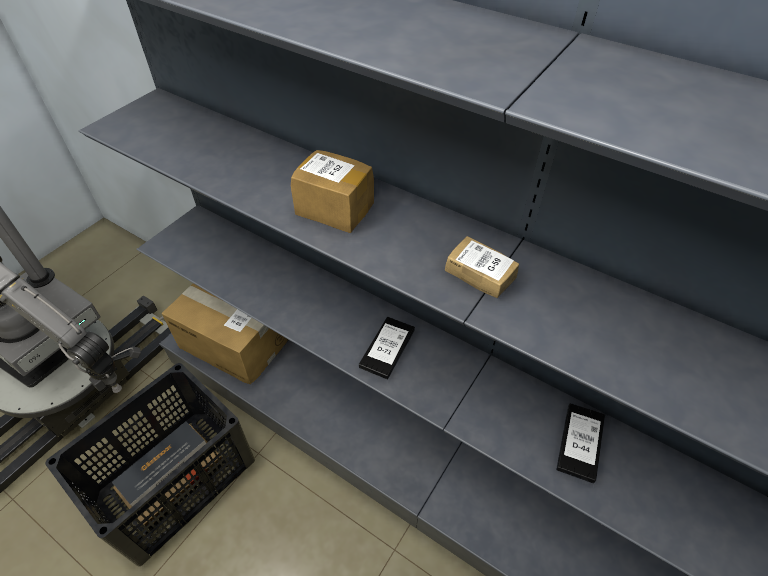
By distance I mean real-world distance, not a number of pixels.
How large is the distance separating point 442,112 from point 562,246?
0.382 metres

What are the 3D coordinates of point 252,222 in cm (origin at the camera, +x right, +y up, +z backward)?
(-45.3, 22.6, -183.0)

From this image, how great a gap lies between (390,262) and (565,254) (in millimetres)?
380

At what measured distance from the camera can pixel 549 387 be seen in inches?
57.72

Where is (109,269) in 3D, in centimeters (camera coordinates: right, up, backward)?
(-133.0, 9.0, -257.6)

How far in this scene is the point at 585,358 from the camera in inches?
38.64

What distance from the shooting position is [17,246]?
1704mm

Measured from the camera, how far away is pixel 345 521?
181.3 centimetres

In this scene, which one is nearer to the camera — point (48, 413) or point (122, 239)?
point (48, 413)

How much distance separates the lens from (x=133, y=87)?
1.835m

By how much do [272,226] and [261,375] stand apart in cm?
95.6

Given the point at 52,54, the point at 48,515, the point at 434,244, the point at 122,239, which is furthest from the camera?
the point at 122,239

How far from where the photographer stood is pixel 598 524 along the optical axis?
65.65 inches

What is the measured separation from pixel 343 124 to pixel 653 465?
3.724 feet

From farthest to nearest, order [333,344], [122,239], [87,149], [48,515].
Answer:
[122,239]
[87,149]
[48,515]
[333,344]

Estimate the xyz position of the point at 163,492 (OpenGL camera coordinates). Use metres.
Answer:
(-0.664, -0.616, -1.602)

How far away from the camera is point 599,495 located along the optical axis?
1.273 meters

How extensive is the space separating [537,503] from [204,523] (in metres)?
1.113

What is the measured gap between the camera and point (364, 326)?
1601 millimetres

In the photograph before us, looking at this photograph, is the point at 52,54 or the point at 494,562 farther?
the point at 52,54

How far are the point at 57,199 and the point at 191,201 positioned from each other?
2.988ft

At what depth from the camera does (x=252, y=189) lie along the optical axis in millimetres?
1300

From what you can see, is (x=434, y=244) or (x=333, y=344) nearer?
(x=434, y=244)
